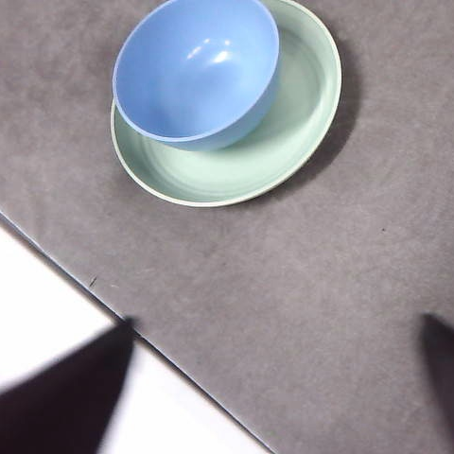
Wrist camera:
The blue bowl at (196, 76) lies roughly three hundred sixteen millimetres from the fingertips.
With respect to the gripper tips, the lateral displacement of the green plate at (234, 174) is thirty-seven millimetres left.
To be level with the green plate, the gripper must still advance two hundred thirty-nine millimetres.
